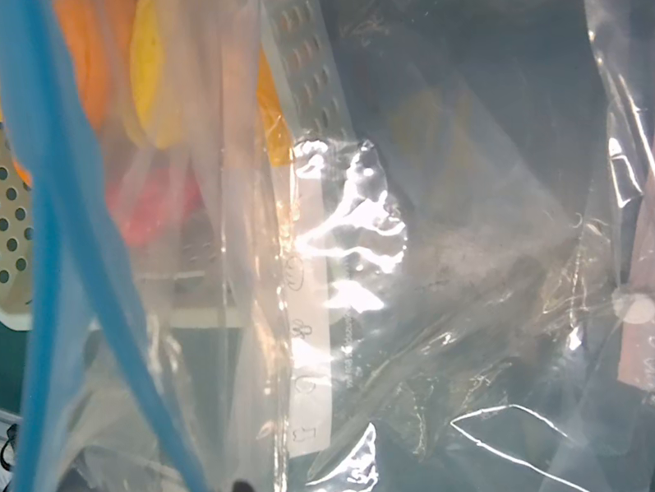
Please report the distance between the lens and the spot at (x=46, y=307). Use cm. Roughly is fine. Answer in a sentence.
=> It's roughly 9 cm from the lens.
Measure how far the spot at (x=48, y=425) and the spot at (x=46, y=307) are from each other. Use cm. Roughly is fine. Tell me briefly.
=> Just about 2 cm.
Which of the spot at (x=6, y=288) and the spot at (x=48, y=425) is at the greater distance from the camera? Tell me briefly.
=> The spot at (x=6, y=288).
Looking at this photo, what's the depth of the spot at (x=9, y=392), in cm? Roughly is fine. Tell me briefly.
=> 54 cm or so.
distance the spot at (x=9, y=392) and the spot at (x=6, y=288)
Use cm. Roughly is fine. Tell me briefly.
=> ~26 cm
